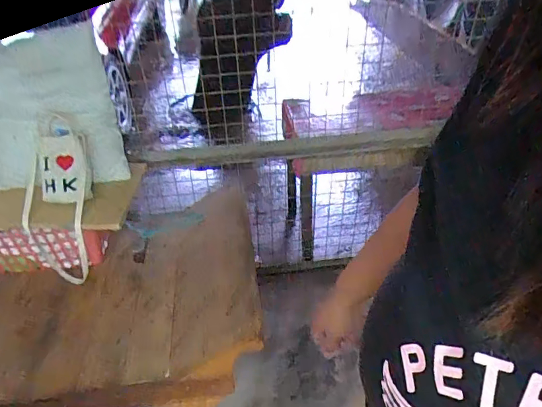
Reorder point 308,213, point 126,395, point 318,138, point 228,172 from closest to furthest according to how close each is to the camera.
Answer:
point 126,395, point 318,138, point 308,213, point 228,172

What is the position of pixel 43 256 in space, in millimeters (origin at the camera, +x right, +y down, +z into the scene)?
(-651, 153, 1216)

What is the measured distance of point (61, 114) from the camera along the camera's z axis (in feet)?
3.533

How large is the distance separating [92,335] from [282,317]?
2.251ft

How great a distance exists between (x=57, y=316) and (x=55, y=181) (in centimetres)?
41.8

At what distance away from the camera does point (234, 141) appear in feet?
4.691

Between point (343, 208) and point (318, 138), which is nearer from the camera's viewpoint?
point (318, 138)

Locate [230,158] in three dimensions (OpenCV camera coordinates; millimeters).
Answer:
(-142, -159, 1485)

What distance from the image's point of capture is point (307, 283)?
1.759m

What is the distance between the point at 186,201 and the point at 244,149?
0.269 meters

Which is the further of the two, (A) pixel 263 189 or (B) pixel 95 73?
(A) pixel 263 189

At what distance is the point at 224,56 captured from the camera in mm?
1209

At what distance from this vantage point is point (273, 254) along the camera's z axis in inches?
71.27

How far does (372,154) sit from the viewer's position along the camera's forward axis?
1.544 m

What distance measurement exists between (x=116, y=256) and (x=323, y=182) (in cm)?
77.4

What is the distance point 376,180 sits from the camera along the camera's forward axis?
1767 mm

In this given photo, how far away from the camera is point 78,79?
1.169m

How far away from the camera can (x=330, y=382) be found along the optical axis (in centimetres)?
137.2

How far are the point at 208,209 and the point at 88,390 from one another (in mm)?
680

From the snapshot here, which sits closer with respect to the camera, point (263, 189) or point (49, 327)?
point (49, 327)

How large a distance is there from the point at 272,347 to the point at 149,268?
51.9cm

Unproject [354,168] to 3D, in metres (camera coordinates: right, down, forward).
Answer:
(0.317, -0.131, 1.605)

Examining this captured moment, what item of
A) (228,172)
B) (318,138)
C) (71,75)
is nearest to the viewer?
(71,75)
